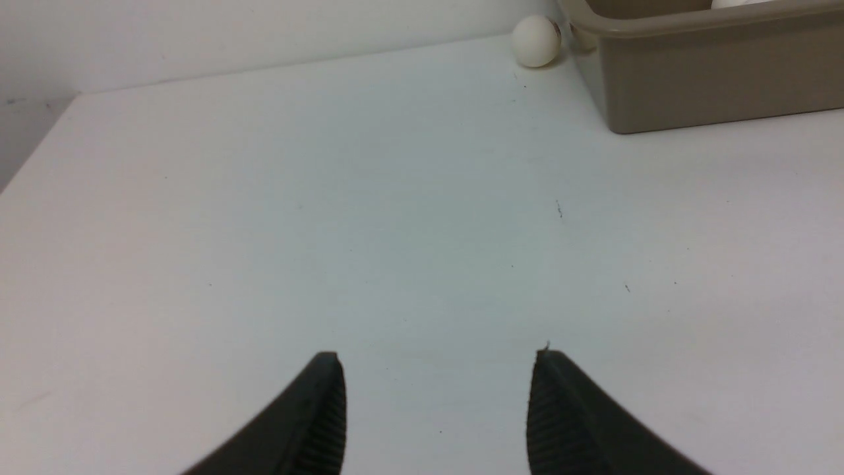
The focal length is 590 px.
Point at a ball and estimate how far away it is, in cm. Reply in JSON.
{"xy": [537, 37], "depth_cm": 49.1}
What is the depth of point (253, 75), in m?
0.573
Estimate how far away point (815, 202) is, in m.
0.344
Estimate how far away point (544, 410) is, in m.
0.106
